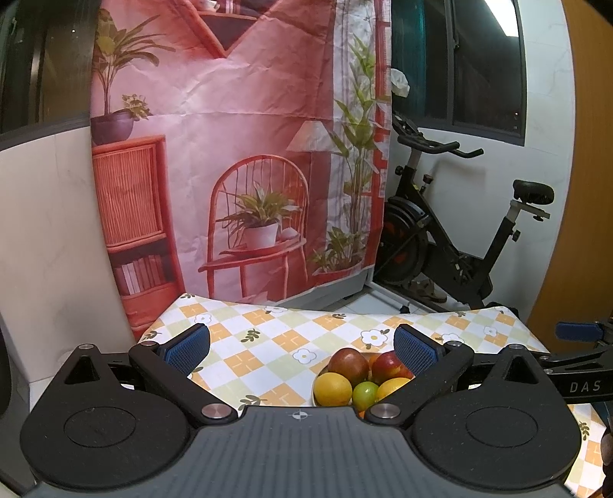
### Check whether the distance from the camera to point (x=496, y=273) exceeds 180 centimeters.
nope

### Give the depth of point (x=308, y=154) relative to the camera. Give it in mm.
1016 millimeters

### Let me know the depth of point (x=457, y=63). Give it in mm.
1230 millimeters

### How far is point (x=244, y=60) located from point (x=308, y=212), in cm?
62.2 centimeters

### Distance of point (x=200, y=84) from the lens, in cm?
68.0 centimeters

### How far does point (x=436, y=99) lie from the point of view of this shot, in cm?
146.5 centimeters

